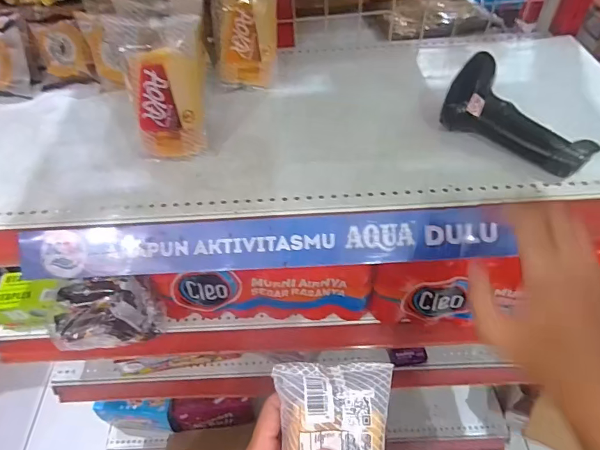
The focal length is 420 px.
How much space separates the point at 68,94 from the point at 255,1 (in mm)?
291

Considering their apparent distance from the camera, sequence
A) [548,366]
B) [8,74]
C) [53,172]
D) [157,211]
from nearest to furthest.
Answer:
[548,366] < [157,211] < [53,172] < [8,74]

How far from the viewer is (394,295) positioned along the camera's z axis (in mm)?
564

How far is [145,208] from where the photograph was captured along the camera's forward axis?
0.427 meters

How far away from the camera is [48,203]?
43.7 centimetres

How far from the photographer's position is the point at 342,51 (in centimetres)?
64.8

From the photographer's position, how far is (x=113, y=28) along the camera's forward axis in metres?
0.399

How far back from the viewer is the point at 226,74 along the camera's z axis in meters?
0.544

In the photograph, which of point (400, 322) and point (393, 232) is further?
point (400, 322)

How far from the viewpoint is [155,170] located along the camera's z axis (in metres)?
0.471

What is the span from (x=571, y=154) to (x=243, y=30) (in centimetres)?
38.4

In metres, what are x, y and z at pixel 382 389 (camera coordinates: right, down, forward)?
(0.061, 0.124, 0.320)

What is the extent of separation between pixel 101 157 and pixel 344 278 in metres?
0.333

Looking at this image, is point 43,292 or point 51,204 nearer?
point 51,204

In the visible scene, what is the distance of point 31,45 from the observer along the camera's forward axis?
59.3 centimetres

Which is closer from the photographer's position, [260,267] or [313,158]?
[260,267]

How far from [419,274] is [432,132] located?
171 mm

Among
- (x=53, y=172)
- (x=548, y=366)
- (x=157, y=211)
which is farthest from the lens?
(x=53, y=172)

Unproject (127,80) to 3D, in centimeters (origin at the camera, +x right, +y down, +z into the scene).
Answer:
(-17.6, -14.6, 42.4)

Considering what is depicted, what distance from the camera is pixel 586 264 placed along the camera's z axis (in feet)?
0.970

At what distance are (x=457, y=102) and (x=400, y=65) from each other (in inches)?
6.55

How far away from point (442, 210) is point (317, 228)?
0.415ft

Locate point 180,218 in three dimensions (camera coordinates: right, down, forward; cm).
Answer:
(-12.3, -0.7, 42.6)
